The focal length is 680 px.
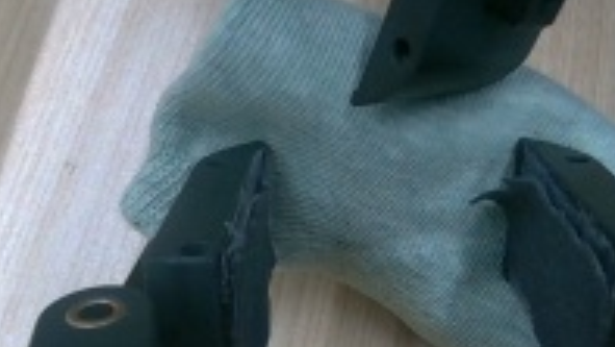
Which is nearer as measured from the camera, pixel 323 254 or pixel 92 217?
pixel 323 254

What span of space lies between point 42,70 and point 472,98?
10.2 cm

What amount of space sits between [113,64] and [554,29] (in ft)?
0.311

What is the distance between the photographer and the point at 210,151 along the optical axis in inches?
3.47

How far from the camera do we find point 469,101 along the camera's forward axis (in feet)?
0.298

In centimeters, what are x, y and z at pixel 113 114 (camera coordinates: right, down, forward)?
(-4.1, -1.2, 14.6)

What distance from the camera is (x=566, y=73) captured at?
137 millimetres

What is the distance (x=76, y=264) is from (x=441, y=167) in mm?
80

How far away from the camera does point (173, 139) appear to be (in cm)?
8.8

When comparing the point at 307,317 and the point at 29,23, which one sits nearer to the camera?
the point at 307,317

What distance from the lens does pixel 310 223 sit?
0.305 feet

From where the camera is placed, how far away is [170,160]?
88 millimetres

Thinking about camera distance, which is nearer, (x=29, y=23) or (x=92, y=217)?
(x=92, y=217)

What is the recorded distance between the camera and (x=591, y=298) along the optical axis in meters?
0.069

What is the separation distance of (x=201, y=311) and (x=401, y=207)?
0.034 meters

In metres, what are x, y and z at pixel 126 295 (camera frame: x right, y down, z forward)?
(-0.018, 0.012, 0.067)

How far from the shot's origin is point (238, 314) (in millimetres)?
71

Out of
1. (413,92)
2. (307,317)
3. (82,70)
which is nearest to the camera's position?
(413,92)

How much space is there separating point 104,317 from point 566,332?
0.050 metres

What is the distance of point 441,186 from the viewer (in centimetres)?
8.9

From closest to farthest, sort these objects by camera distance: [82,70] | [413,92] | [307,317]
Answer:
1. [413,92]
2. [307,317]
3. [82,70]

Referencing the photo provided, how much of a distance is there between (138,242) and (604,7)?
0.108 metres

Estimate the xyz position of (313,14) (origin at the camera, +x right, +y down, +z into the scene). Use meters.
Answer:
(0.001, -0.020, 0.087)
